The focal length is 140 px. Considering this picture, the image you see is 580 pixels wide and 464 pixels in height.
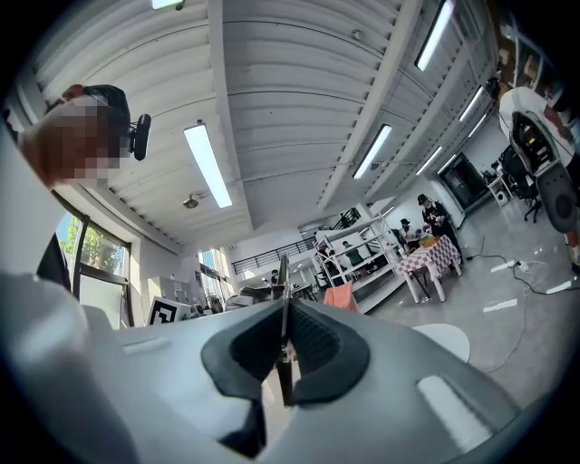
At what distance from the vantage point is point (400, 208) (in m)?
4.43

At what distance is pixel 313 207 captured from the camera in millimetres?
3666

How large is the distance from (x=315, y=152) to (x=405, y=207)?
450.8cm

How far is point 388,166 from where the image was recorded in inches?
120.23

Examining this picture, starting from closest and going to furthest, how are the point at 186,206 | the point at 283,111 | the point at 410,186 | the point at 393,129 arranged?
the point at 283,111, the point at 186,206, the point at 393,129, the point at 410,186

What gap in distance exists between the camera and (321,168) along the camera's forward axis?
95.22 inches

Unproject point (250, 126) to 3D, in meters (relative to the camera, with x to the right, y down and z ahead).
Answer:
(-0.450, -1.220, 1.331)

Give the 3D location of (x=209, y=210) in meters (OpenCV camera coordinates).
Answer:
(-1.453, -0.378, 2.285)

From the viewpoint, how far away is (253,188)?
7.449 ft

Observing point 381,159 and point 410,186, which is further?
point 410,186

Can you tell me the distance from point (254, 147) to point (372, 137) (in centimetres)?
216.6

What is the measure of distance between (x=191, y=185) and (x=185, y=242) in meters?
1.81

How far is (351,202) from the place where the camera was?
3.95 meters

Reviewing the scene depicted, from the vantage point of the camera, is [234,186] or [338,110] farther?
[234,186]

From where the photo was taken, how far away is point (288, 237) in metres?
5.67

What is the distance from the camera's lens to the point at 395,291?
2629 millimetres

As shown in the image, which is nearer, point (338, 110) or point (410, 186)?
point (338, 110)

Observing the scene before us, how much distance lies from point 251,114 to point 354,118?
60.41 inches

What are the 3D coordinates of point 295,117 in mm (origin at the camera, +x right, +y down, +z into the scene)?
(81, -1415, 1408)

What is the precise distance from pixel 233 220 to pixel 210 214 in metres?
0.55

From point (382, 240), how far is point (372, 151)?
248.2 cm

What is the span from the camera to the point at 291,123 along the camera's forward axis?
1475mm

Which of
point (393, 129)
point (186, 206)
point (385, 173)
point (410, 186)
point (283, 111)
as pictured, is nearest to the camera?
point (283, 111)
